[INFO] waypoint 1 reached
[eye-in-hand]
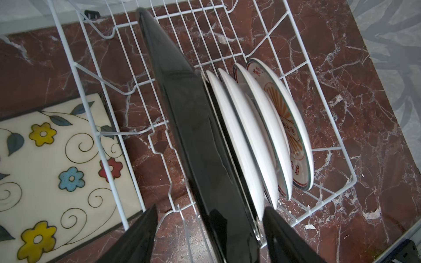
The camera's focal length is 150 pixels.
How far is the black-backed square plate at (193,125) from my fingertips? Measured from the fingertips, the black-backed square plate at (193,125) is 5.5 cm away.
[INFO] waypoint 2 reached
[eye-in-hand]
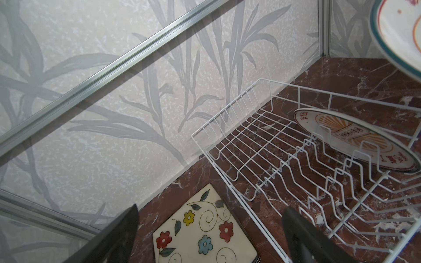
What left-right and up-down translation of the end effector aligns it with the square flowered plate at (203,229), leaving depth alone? Relative to where the gripper currently aims, the square flowered plate at (203,229) lies 1.4 cm to the left and 27.8 cm down.
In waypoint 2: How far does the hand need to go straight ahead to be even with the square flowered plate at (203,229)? Ignoring sideways offset, the square flowered plate at (203,229) is ahead of the fingertips along the gripper's axis by 16.2 cm.
